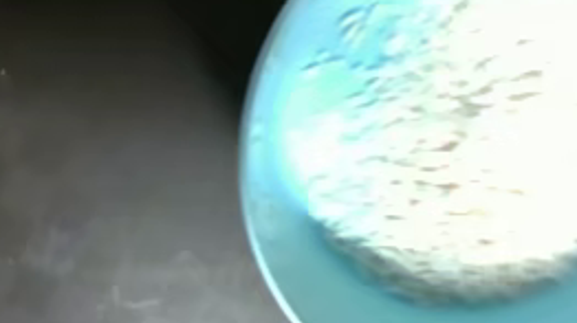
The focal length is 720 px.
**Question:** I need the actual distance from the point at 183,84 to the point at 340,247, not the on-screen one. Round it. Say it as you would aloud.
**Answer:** two inches

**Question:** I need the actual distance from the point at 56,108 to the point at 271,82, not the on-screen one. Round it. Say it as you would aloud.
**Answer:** two inches

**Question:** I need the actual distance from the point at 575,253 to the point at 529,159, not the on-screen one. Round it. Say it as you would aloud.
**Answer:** one inch

